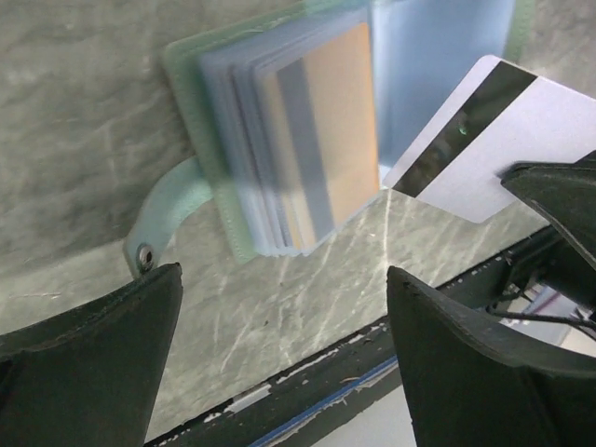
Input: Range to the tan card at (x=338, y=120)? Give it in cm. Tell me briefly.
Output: Estimated at 16.6cm.
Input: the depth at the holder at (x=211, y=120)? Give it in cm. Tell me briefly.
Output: About 15.3cm.
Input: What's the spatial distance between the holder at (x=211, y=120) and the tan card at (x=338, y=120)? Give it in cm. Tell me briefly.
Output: Around 5.1cm, point to point.
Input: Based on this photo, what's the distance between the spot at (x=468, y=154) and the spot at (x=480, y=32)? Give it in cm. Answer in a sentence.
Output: I get 5.6cm.
